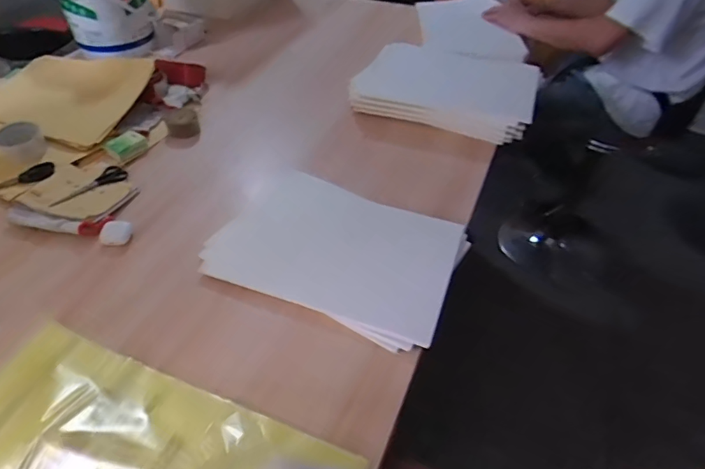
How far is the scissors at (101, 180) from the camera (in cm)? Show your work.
Opposite edges: (49, 205), (128, 176)
True size across the view ≈ 16.5 cm
Size in pixels = √((128 - 49)² + (205 - 176)²) = 84 px
Focal length ≈ 470 px
Distance from the camera = focal length · true size / size in pixels = 470 · 16.5 / 84 = 92.3 cm
